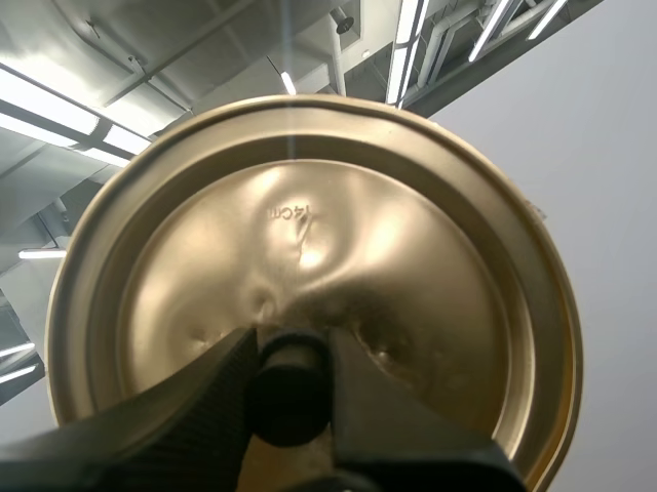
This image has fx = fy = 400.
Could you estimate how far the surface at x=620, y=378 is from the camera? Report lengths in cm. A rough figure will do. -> 37 cm
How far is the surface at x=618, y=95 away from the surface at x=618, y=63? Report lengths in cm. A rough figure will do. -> 3 cm
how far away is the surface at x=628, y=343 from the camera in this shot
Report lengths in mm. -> 367 mm
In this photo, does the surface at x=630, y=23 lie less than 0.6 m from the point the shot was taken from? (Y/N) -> Y
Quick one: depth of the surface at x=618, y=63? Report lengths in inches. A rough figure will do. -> 15 in
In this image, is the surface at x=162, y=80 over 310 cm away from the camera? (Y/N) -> N
